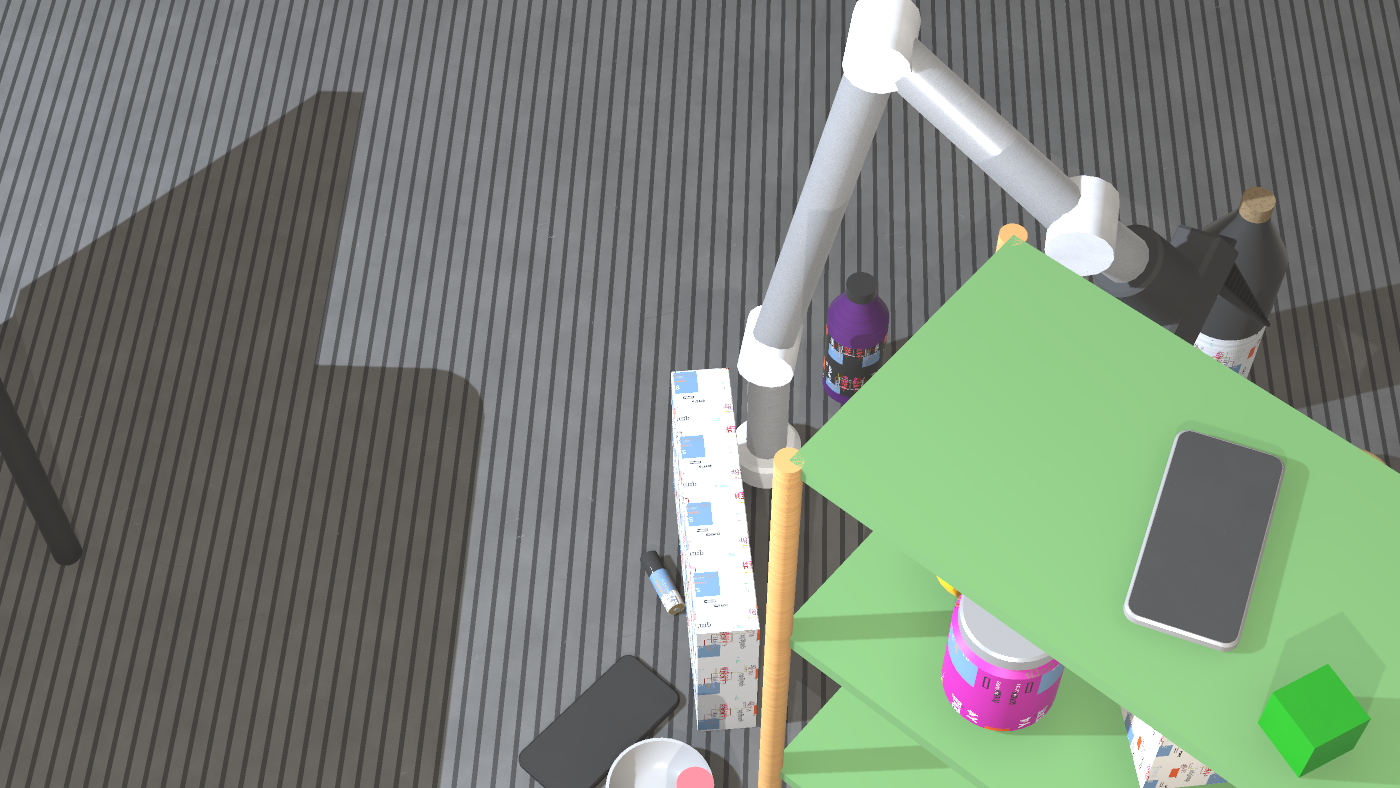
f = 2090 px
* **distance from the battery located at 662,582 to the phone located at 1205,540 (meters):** 0.83
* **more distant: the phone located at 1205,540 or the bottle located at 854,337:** bottle
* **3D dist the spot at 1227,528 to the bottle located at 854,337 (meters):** 0.82
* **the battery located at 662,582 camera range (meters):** 2.00
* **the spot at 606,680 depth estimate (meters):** 1.95
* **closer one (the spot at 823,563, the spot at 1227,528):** spot at 1227,528
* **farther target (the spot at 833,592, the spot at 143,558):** spot at 143,558
